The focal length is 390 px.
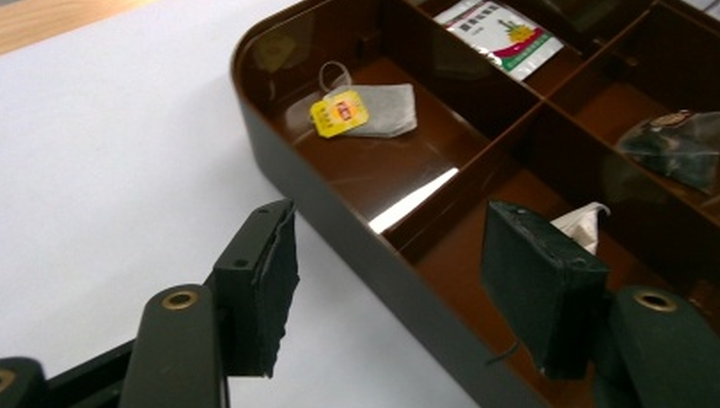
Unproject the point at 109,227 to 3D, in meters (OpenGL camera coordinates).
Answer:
(-0.136, -0.013, -0.206)

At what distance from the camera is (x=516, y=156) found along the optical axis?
0.24 m

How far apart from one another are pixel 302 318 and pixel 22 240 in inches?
6.04

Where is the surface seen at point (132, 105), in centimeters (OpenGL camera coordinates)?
(-14.6, 6.3, -24.4)

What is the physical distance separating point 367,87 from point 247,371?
21.1 centimetres

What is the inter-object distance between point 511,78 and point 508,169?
0.06 metres

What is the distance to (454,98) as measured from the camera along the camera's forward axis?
0.25 m

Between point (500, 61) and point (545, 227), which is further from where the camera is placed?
point (500, 61)

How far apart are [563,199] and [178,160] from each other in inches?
9.10

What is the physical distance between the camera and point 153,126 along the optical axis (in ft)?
0.78

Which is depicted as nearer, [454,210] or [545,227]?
[545,227]

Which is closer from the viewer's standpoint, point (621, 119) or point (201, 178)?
point (201, 178)

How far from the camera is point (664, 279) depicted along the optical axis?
0.690 feet

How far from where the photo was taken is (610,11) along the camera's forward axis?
0.27 m

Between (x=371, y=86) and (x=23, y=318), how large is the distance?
0.23 m

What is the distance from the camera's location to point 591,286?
68mm

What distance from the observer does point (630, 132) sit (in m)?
0.24

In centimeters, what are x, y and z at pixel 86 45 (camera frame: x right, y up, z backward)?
(-19.0, 11.0, -26.5)

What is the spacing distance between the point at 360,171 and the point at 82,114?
178 mm

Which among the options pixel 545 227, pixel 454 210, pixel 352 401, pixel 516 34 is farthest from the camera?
pixel 516 34

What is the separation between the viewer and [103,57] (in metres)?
0.26

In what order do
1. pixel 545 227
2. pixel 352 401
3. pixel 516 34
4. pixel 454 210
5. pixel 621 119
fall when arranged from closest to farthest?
pixel 545 227 → pixel 352 401 → pixel 454 210 → pixel 621 119 → pixel 516 34

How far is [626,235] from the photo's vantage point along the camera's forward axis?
0.21m
